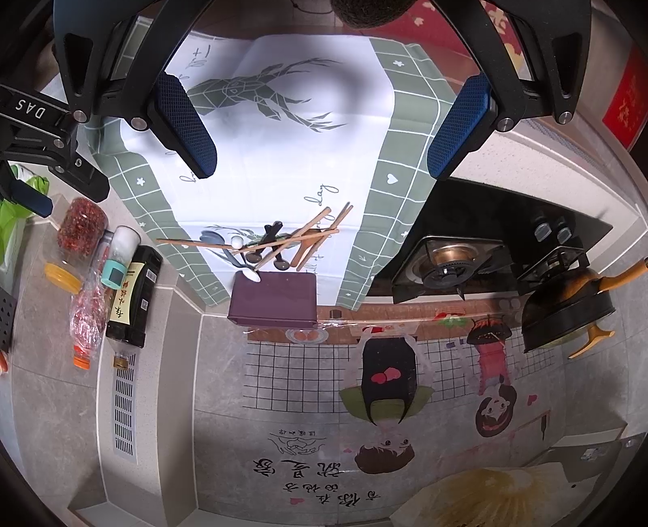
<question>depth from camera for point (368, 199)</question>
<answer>13.0 inches</answer>
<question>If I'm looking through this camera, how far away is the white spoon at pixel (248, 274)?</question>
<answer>19.7 inches</answer>
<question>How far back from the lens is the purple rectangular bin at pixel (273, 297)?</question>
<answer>19.7 inches</answer>
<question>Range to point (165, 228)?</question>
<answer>14.9 inches</answer>
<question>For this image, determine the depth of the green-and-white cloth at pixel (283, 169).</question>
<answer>11.4 inches</answer>
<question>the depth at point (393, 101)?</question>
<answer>7.9 inches</answer>
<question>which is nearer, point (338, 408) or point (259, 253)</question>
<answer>Point (259, 253)</answer>
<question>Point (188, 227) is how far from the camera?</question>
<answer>15.1 inches</answer>
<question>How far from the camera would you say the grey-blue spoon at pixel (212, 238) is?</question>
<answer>16.0 inches</answer>
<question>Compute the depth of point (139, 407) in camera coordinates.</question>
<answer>13.8 inches</answer>
